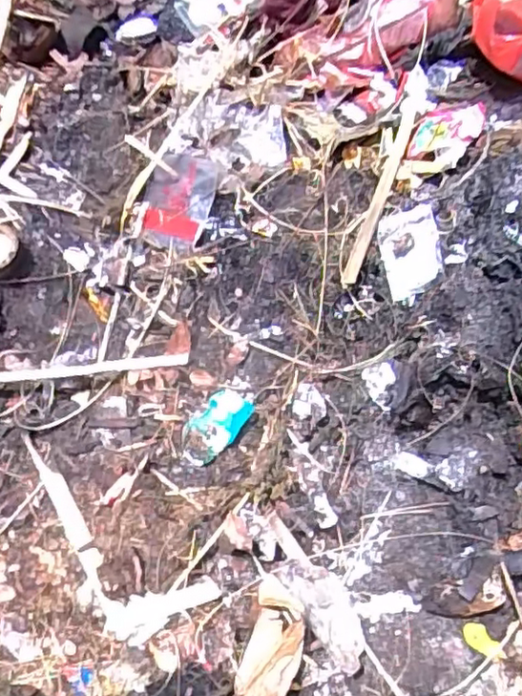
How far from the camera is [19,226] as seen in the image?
1.185 meters

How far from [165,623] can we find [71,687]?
0.145 metres

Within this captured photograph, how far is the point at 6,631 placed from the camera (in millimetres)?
862

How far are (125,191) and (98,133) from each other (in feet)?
0.696

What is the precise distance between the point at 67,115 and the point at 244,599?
3.227ft

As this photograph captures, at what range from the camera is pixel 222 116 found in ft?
3.767

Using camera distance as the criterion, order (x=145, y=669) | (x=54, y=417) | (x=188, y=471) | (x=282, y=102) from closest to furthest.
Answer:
(x=145, y=669) → (x=188, y=471) → (x=54, y=417) → (x=282, y=102)

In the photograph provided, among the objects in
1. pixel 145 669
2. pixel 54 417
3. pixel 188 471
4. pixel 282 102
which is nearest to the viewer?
pixel 145 669

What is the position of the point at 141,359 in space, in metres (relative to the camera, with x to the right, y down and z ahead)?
(-0.185, 0.020, 1.007)

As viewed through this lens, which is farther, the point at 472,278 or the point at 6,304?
the point at 6,304

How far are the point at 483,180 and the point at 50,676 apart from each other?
89.5 centimetres

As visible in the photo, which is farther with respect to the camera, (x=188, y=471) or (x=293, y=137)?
(x=293, y=137)

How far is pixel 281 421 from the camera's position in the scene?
3.018 feet

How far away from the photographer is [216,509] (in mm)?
885

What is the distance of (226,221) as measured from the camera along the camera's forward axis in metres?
1.040

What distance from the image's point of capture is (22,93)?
4.474ft

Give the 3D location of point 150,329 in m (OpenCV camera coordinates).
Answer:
(-0.177, -0.027, 1.042)

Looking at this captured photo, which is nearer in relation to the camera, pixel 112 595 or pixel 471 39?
pixel 112 595

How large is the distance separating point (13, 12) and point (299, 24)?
69.7 centimetres

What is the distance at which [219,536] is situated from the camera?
0.874m

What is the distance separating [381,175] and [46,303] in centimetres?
61.2

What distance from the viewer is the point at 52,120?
4.287ft

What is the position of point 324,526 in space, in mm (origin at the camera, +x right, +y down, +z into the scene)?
(89, 249, 860)
